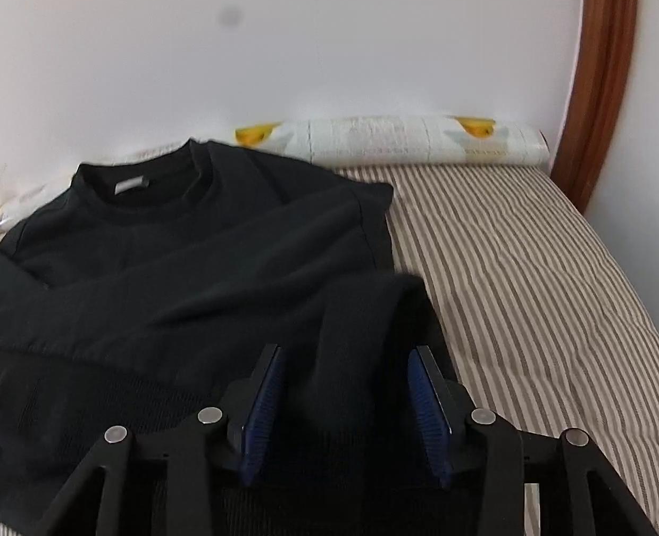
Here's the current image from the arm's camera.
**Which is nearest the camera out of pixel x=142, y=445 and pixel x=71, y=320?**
pixel x=142, y=445

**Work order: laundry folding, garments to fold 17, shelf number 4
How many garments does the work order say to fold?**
17 garments

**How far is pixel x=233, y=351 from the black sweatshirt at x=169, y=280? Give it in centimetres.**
8.5 cm

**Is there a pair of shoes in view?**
No, there are no shoes in view.

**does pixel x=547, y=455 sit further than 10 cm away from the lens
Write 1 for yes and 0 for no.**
0

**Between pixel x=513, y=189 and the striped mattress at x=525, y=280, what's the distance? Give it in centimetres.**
12.7 cm

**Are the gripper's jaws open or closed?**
They are open.

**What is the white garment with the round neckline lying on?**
The garment is black, and it's on a striped surface.

